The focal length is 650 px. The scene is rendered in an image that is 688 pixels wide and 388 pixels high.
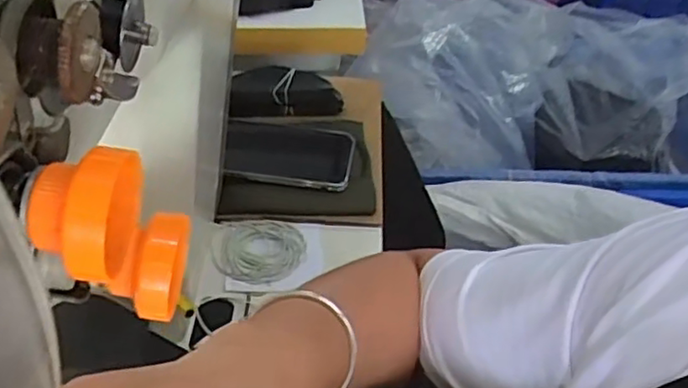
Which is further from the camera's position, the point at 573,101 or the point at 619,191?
the point at 573,101

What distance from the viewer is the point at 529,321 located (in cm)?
34.8

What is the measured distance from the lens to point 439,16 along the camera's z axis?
0.875 m

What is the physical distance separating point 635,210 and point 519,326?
634mm

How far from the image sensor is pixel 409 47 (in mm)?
920

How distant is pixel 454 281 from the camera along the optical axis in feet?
1.371

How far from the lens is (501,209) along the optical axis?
926mm

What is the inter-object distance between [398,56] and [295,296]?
632 millimetres

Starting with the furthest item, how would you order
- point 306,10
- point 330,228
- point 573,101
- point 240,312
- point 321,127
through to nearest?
point 573,101 → point 306,10 → point 321,127 → point 330,228 → point 240,312

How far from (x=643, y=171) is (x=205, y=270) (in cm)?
72.3

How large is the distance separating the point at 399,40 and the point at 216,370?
70.6cm

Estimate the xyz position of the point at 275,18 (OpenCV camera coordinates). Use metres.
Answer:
(-0.096, -0.246, 0.913)

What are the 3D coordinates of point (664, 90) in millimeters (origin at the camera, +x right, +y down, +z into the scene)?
(538, -174, 1095)

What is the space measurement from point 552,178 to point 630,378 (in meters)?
0.690

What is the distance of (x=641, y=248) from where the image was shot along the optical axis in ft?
1.027

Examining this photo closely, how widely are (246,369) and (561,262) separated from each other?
0.596 feet

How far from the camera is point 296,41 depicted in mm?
912

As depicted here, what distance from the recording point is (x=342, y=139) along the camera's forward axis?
2.228 ft

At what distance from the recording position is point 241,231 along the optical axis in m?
0.598

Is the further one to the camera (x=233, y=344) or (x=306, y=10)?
(x=306, y=10)

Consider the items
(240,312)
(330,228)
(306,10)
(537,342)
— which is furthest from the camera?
(306,10)

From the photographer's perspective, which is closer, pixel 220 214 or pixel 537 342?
pixel 537 342

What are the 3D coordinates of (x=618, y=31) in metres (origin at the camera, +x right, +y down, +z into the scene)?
(0.506, -0.299, 1.203)
